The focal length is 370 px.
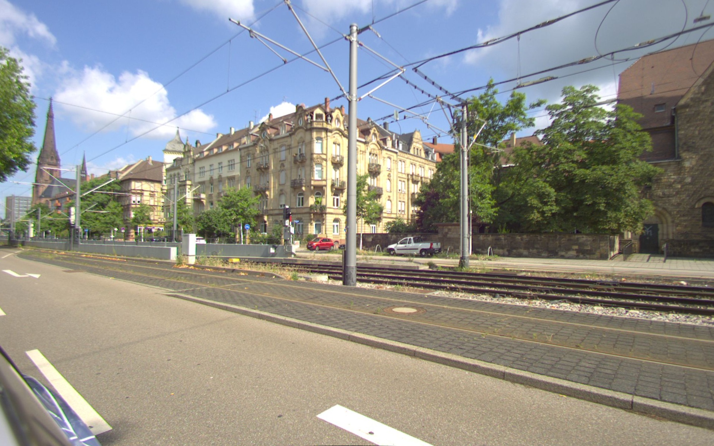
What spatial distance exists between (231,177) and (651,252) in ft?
190

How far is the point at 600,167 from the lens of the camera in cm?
2458

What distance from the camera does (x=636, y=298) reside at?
897 cm

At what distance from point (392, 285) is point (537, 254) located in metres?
19.4

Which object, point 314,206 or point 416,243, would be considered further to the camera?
point 314,206

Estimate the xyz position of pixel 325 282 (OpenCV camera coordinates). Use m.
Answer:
(-0.87, 2.00, 12.54)

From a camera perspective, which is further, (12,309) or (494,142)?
(494,142)

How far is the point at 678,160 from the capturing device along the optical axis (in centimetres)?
2692

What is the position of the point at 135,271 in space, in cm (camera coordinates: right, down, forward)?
(-862, 193, 1482)

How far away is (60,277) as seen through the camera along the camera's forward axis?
13.0 m

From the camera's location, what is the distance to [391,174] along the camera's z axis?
64113 millimetres

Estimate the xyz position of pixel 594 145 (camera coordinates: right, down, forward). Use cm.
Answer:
(1688, -512, 2575)

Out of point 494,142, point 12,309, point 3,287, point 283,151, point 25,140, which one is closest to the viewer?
point 12,309

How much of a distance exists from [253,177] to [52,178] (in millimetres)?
32437

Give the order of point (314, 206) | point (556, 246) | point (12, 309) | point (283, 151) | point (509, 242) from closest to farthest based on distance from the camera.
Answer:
point (12, 309) < point (556, 246) < point (509, 242) < point (314, 206) < point (283, 151)

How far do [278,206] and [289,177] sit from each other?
4.82 m

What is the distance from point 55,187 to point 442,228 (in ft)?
104

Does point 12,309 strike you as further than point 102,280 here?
No

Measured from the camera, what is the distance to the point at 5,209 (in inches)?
2063

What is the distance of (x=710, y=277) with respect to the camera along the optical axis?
12.5 meters

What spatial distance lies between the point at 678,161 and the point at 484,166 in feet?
45.0

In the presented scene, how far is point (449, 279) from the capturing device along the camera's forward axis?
543 inches

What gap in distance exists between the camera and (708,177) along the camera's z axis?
1020 inches
